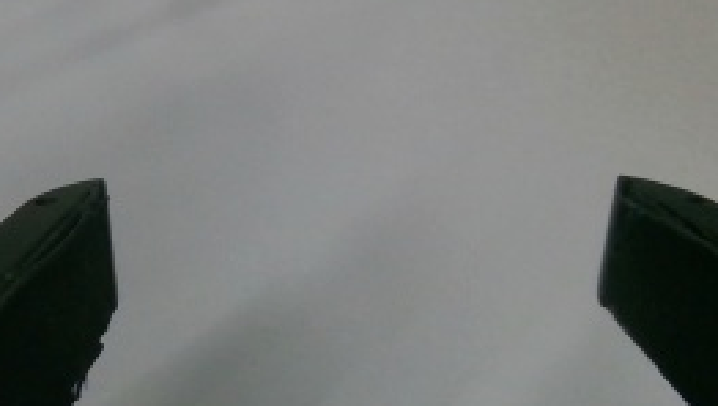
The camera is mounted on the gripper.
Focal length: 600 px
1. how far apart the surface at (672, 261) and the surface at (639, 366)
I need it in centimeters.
8 cm
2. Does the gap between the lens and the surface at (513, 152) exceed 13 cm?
yes
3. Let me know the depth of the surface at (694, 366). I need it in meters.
0.08 m
